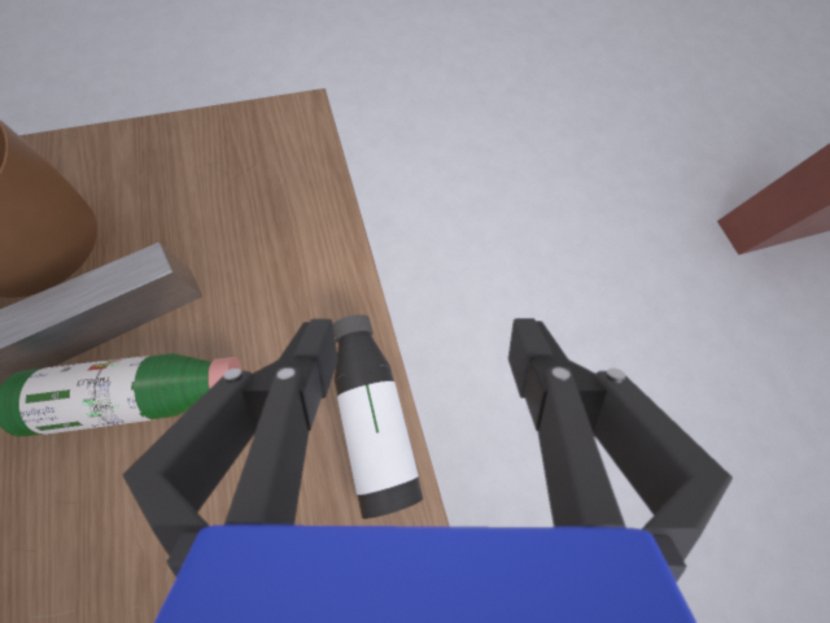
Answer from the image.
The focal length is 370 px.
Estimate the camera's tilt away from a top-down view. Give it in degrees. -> Approximately 20 degrees.
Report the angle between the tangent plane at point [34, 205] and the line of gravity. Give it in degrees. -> Approximately 2 degrees.
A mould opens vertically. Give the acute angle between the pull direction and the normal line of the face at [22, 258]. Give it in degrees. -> Approximately 86 degrees.
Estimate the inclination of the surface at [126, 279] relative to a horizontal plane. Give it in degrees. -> Approximately 0 degrees.
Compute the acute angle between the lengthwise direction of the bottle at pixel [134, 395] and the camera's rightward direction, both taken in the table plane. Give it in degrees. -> Approximately 8 degrees.
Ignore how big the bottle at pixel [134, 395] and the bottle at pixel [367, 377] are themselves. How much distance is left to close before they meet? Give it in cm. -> Approximately 7 cm.
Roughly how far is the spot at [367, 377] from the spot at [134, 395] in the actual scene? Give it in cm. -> Approximately 16 cm.
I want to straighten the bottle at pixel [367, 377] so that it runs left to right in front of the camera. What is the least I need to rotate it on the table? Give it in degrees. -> Approximately 75 degrees.
